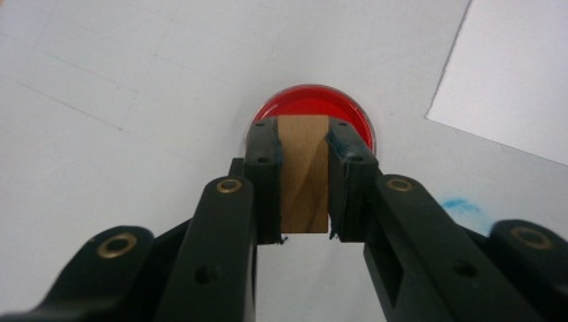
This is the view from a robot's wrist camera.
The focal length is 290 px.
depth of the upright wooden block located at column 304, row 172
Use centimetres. About 9.4 centimetres.
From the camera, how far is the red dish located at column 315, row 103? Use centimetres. 17.9 centimetres.
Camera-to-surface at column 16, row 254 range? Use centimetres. 21.3 centimetres from the camera.
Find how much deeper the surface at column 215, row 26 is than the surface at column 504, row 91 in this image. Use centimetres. Around 3.5 centimetres deeper.
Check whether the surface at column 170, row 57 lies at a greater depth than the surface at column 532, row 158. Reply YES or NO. YES.
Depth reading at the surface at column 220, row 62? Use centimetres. That's 20.6 centimetres.
